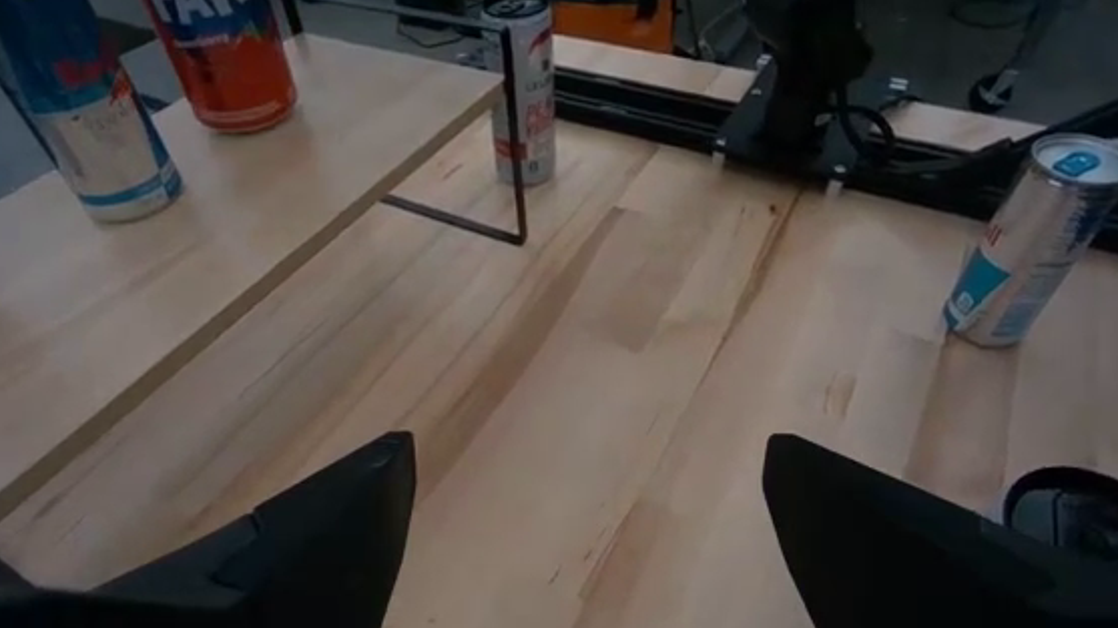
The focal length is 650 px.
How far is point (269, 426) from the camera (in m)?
0.440
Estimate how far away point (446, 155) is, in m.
0.661
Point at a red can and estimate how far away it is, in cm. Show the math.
Pixel: (217, 25)
Edge pixels: (175, 66), (278, 33)
Size in the image = sqrt((278 - 175)^2 + (66 - 33)^2) = 108 px
Physical size ≈ 6.1 cm
Depth = focal length * physical size / size in the image = 650 * 6.1 / 108 = 36.7 cm
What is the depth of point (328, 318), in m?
0.510
